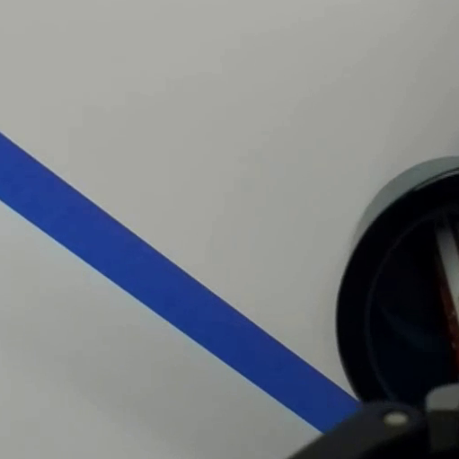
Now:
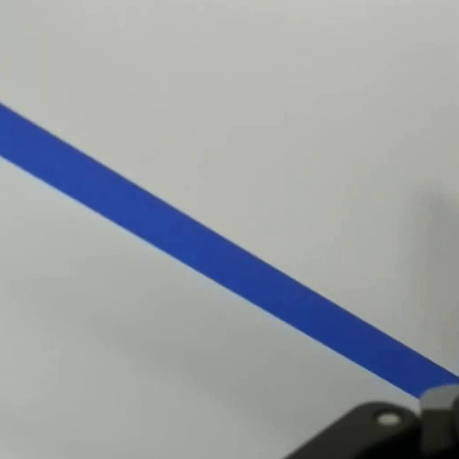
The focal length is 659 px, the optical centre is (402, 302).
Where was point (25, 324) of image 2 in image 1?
out of view
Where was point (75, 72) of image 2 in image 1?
out of view
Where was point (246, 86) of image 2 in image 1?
out of view
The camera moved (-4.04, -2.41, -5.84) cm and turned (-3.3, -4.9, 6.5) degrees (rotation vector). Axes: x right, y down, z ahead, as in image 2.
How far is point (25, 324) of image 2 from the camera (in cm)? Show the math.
Match in image 1: out of view, so can't triangulate
Depth: about 34.8 cm
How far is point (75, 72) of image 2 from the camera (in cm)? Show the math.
Match in image 1: out of view, so can't triangulate
Depth: about 30.7 cm
